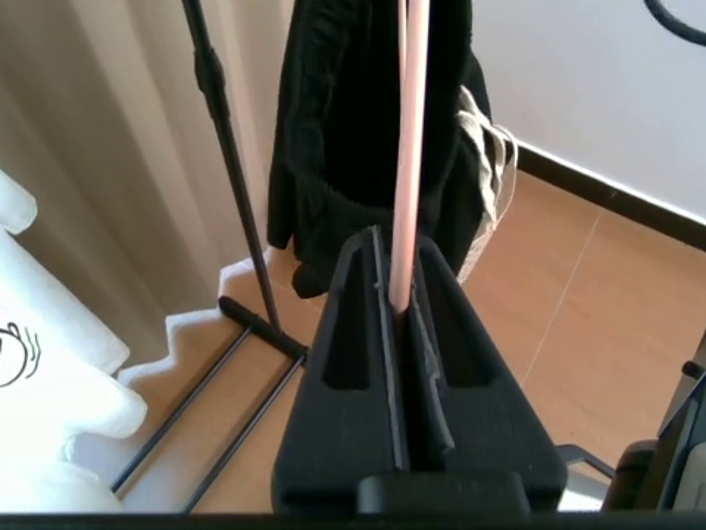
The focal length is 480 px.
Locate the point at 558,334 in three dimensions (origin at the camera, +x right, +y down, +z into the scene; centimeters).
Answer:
(53.6, 18.2, 125.7)

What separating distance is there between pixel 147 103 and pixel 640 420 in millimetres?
1253

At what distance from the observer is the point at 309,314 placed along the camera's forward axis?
1.307m

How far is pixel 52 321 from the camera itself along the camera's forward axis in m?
0.650

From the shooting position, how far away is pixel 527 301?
131.1cm

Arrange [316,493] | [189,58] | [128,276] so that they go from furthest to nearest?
[128,276] → [189,58] → [316,493]

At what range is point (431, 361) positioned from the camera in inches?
3.54

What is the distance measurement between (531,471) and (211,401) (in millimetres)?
1184

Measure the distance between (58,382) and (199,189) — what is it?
0.616 meters

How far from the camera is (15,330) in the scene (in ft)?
1.730

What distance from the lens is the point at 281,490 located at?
0.235 ft

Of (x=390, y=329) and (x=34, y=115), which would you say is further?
(x=34, y=115)

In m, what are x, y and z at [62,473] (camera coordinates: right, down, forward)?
(-0.386, 0.277, 0.638)

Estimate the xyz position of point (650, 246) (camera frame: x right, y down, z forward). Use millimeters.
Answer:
(882, -55, 1420)

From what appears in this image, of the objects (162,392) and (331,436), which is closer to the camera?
(331,436)

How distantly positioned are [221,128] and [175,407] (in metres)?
0.775

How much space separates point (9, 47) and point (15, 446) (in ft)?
1.622

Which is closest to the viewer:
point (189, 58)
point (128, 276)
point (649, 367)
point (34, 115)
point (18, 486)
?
point (18, 486)

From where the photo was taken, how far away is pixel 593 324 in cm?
127.4

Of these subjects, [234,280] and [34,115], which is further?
[234,280]

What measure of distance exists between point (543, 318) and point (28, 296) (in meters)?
1.143

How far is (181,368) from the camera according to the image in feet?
3.967

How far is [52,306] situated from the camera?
657 mm
